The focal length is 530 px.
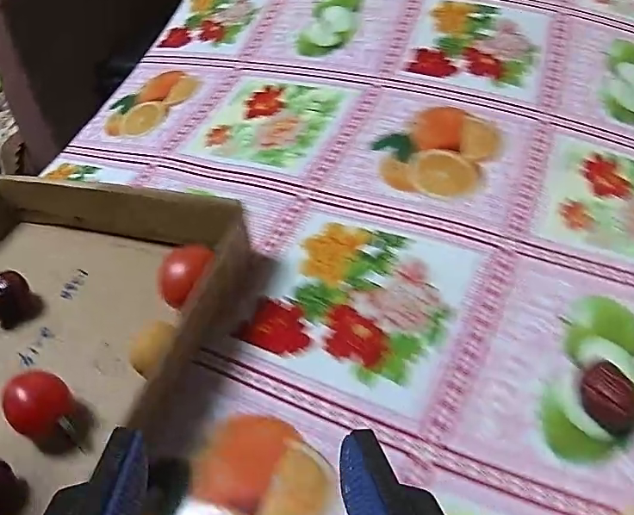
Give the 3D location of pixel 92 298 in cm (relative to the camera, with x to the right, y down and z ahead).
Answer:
(-12.4, 2.2, 27.5)

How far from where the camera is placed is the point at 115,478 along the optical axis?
0.09 m

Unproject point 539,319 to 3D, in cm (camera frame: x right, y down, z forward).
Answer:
(10.5, 2.7, 23.2)

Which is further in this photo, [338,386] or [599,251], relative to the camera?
[599,251]

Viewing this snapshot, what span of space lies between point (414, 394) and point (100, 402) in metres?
0.14

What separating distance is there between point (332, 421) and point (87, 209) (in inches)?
7.97

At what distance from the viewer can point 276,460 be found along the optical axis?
0.20 meters

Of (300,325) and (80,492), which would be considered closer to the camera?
(80,492)

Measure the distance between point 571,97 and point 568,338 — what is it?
0.20m

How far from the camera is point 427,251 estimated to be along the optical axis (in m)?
0.27

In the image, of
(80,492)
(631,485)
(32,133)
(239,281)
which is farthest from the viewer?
(32,133)

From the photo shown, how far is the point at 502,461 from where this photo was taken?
7.42 inches

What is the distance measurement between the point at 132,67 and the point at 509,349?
125.9cm

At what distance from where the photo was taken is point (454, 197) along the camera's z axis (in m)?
0.30

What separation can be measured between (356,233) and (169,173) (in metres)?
0.15

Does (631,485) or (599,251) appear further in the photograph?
(599,251)

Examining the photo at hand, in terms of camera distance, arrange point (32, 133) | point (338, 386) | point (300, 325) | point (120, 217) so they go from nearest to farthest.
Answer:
point (338, 386) → point (300, 325) → point (120, 217) → point (32, 133)

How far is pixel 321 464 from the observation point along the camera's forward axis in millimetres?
199

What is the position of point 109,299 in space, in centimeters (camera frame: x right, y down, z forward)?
(-11.2, 2.2, 27.3)

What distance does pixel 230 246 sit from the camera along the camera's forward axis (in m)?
0.25

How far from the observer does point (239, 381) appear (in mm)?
232

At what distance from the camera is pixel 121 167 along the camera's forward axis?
376 millimetres

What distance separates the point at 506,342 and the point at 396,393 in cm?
5.6
